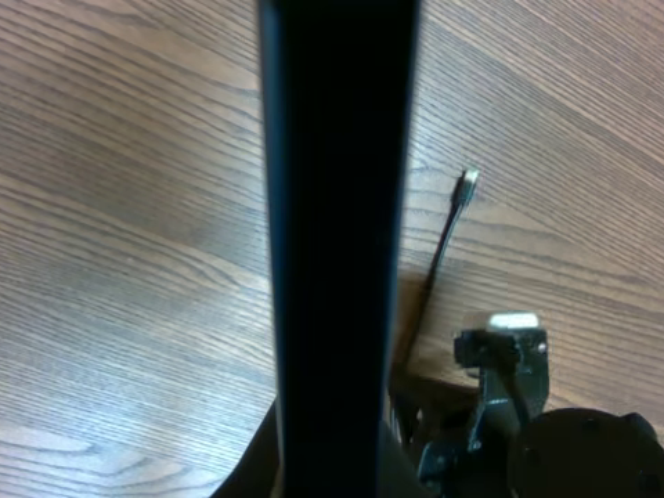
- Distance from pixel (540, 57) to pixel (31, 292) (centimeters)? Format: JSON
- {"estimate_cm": 39.4}
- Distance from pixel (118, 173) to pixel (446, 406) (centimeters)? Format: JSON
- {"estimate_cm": 25.5}
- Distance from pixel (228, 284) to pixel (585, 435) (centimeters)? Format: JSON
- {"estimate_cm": 22.9}
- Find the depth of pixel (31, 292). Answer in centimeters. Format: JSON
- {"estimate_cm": 29.0}
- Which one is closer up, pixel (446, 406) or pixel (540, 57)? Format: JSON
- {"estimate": "pixel (446, 406)"}
